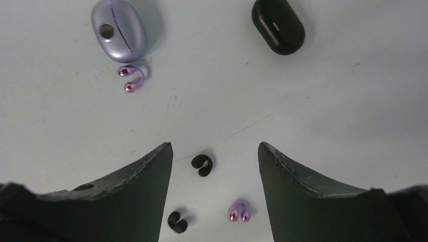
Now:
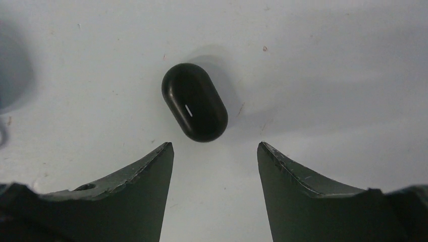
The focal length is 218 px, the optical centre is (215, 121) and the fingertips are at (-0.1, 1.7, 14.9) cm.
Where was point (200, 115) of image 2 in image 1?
[285, 28]
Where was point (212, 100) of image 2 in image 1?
[292, 17]
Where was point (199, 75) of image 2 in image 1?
[279, 0]
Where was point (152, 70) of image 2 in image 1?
[242, 6]
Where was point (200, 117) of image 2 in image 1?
[284, 31]
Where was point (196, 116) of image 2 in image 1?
[281, 29]
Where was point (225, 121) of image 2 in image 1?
[303, 35]
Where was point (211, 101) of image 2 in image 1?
[291, 17]
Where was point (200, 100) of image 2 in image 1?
[284, 17]
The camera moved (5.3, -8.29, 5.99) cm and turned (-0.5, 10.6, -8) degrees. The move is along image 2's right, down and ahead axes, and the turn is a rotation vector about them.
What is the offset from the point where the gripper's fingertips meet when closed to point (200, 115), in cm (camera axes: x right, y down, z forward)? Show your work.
Same point in image 1: (285, 28)
Lens distortion: small
Corrected for the turn = (285, 28) rotated by (0.5, -10.6, 8) degrees = (255, 38)
Parallax in y = 38 - 115 = -77 px
Pixels from centre = 38 - 121 = -83 px
Depth = (focal length × move down - pixels from centre × move ahead) / parallax = (218 × (-8.29) - (-83) × 5.99) / (-77) = (-1807.22 - (-497.17)) / (-77) = -1310.05 / (-77) = 17.0 cm
Right of the camera = (x - centre x) × depth / focal length = (200 - 215) × 17.0 / 218 = -1.2 cm
Down from the camera = (y - centre y) × depth / focal length = (115 - 121) × 17.0 / 218 = -0.5 cm
Offset = (right, down, depth) - fingertips = (-1.2, -0.5, 17.0) - (-0.1, 1.7, 14.9) = (-1.1, -2.2, 2.1) cm
If I closed now, would that point be between the fingertips? no
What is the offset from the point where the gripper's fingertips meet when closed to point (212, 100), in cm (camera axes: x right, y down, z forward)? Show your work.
Same point in image 1: (292, 17)
Lens distortion: small
Corrected for the turn = (292, 17) rotated by (0.5, -10.6, 8) degrees = (262, 29)
Parallax in y = 29 - 100 = -71 px
Pixels from centre = 29 - 121 = -92 px
Depth = (focal length × move down - pixels from centre × move ahead) / parallax = (218 × (-8.29) - (-92) × 5.99) / (-71) = (-1807.22 - (-551.08)) / (-71) = -1256.14 / (-71) = 17.7 cm
Right of the camera = (x - centre x) × depth / focal length = (212 - 215) × 17.7 / 218 = -0.2 cm
Down from the camera = (y - centre y) × depth / focal length = (100 - 121) × 17.7 / 218 = -1.7 cm
Offset = (right, down, depth) - fingertips = (-0.2, -1.7, 17.7) - (-0.1, 1.7, 14.9) = (-0.1, -3.4, 2.8) cm
If I closed now, would that point be between the fingertips? no
